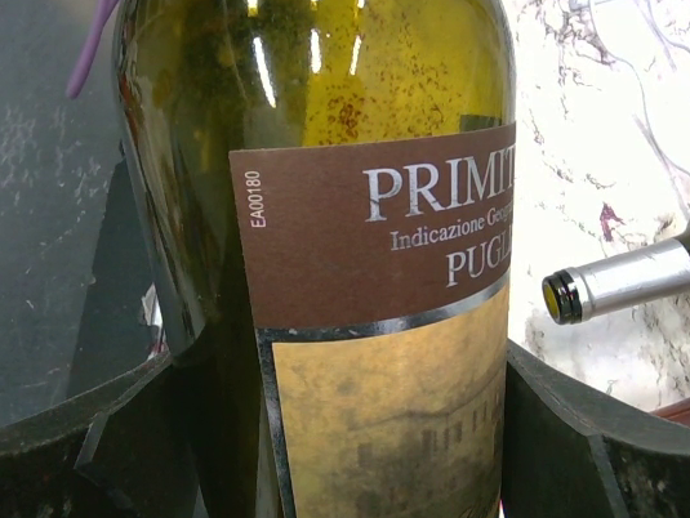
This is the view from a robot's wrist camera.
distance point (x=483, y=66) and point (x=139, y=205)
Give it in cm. 6.4 cm
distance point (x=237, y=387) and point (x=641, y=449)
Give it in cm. 6.0 cm
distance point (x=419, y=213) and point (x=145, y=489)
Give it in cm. 7.3 cm
